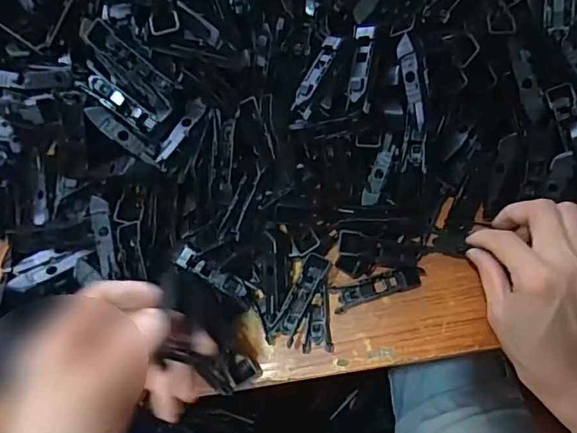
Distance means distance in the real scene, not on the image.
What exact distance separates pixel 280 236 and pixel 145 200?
0.105 m

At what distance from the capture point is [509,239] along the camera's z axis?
29.8 centimetres

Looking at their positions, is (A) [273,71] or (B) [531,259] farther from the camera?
(A) [273,71]

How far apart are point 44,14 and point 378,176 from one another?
0.868ft

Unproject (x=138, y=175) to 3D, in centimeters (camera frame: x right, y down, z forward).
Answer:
(-11.0, -3.0, 38.5)

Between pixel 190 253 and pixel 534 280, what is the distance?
23.0 cm

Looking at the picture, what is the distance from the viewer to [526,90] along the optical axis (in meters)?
0.346

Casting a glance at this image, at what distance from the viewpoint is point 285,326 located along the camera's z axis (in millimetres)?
359

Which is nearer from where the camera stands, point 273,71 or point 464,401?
point 273,71

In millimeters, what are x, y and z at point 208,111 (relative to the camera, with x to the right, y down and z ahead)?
(-57, -76, 373)

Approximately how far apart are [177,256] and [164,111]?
0.352 feet

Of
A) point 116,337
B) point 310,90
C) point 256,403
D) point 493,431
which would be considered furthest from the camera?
point 256,403

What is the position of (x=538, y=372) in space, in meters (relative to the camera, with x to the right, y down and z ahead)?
(0.148, 0.092, 0.274)

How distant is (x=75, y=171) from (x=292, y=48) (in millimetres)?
189

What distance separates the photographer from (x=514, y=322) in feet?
0.920

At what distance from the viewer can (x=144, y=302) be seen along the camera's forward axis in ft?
0.924

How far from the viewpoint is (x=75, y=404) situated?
0.844 feet

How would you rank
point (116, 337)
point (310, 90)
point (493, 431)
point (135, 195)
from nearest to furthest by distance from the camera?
point (116, 337)
point (310, 90)
point (135, 195)
point (493, 431)

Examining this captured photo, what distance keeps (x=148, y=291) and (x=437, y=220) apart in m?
0.221

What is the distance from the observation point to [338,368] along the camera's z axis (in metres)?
0.361

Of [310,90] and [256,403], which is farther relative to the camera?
[256,403]

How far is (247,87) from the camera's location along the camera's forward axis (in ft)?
1.236

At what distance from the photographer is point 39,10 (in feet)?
1.235
